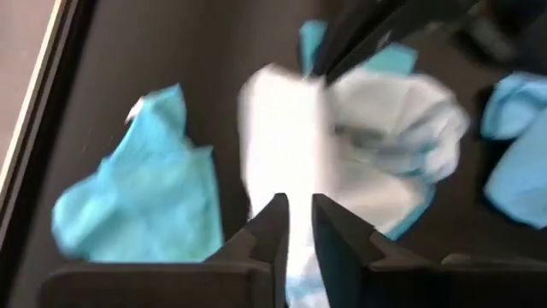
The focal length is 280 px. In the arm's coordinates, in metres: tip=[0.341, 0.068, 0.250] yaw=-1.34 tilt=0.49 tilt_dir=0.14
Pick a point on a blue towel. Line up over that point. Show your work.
Blue towel: at (515, 114)
Where the gripper would land: (275, 198)
Offset right in the image ≈ 0.317 m
Offset up in the image ≈ 0.108 m
Image right, in the arm's axes = (cos(yaw), sin(yaw)) = (cos(-1.34), sin(-1.34)) = (0.229, -0.973)
Image up, in the arm's axes = (-sin(yaw), cos(yaw)) = (0.973, 0.229)
Move = offset right · image right + offset up · image up = 0.317 · (0.229, -0.973) + 0.108 · (0.973, 0.229) = (0.178, -0.284) m
Goal = tip + move = (0.341, 0.068) + (0.178, -0.284) = (0.519, -0.216) m
Length of the move = √(0.178² + (-0.284)²) = 0.335 m
Lined up to begin with (within 0.02 m)? 0.335 ≥ 0.02, so no
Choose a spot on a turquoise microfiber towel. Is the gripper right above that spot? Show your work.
Turquoise microfiber towel: at (138, 215)
Where the gripper would land: (275, 198)
Offset right in the image ≈ -0.166 m
Offset up in the image ≈ -0.019 m
Image right, in the arm's axes = (cos(yaw), sin(yaw)) = (cos(-1.34), sin(-1.34)) = (0.229, -0.973)
Image up, in the arm's axes = (-sin(yaw), cos(yaw)) = (0.973, 0.229)
Move = offset right · image right + offset up · image up = -0.166 · (0.229, -0.973) + (-0.019) · (0.973, 0.229) = (-0.057, 0.157) m
Goal = tip + move = (0.341, 0.068) + (-0.057, 0.157) = (0.284, 0.225) m
Length of the move = √((-0.057)² + 0.157²) = 0.167 m
Lined up (within 0.02 m)? 0.167 ≥ 0.02, so no
